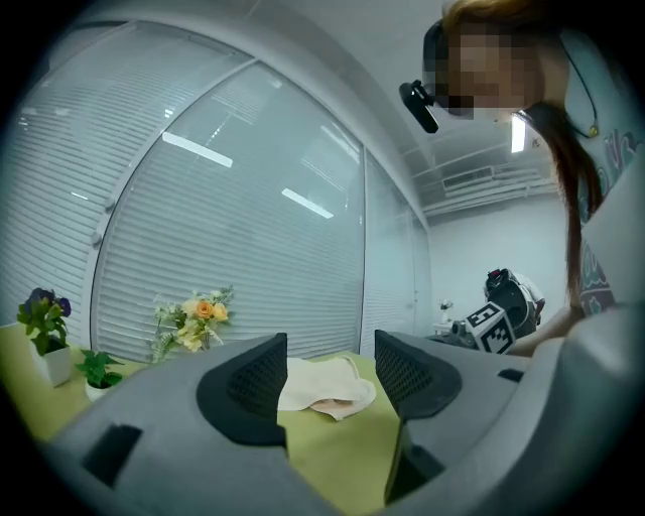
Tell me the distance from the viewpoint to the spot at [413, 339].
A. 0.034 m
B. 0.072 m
B
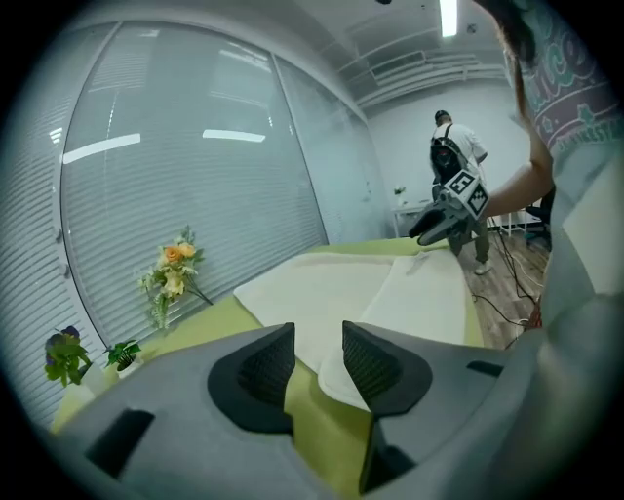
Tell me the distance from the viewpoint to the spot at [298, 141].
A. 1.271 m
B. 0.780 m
B
